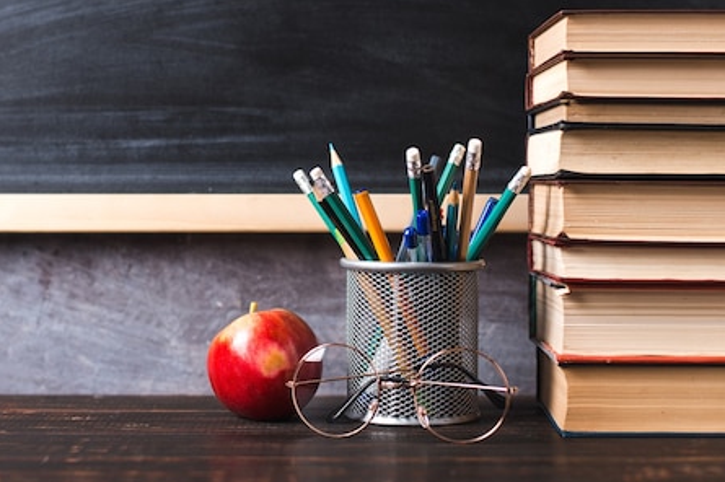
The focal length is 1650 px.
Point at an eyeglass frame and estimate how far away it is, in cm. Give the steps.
Position in the image: (399, 385)
Edges: (287, 386), (515, 393)
Apparent span = sqrt((515 - 287)^2 + (393 - 386)^2) = 228 px
Physical span ≈ 13.5 cm
Distance from the camera = focal length * physical span / apparent span = 1650 * 13.5 / 228 = 97.7 cm
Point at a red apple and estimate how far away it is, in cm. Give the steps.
Position in the image: (259, 362)
Edges: (237, 414), (282, 308)
Apparent span = sqrt((282 - 237)^2 + (414 - 308)^2) = 115 px
Physical span ≈ 6.9 cm
Distance from the camera = focal length * physical span / apparent span = 1650 * 6.9 / 115 = 99.0 cm
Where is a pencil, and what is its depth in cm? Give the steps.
Position in the image: (468, 197)
Edges: (461, 259), (474, 139)
Apparent span = sqrt((474 - 461)^2 + (259 - 139)^2) = 121 px
Physical span ≈ 7.3 cm
Distance from the camera = focal length * physical span / apparent span = 1650 * 7.3 / 121 = 99.5 cm
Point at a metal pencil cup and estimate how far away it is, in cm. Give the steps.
Position in the image: (413, 334)
Edges: (406, 262), (417, 424)
Apparent span = sqrt((417 - 406)^2 + (424 - 262)^2) = 162 px
Physical span ≈ 9.6 cm
Distance from the camera = focal length * physical span / apparent span = 1650 * 9.6 / 162 = 97.8 cm
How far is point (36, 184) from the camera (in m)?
1.10
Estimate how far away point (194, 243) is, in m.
1.12
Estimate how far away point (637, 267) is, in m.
0.95
